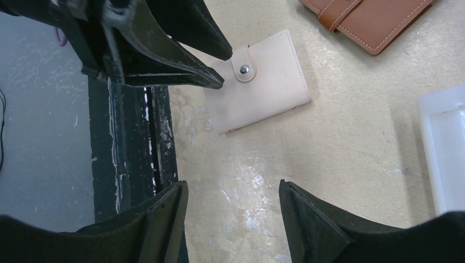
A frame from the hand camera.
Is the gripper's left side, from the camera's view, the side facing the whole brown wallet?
No.
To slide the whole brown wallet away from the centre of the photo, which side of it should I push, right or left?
Left.
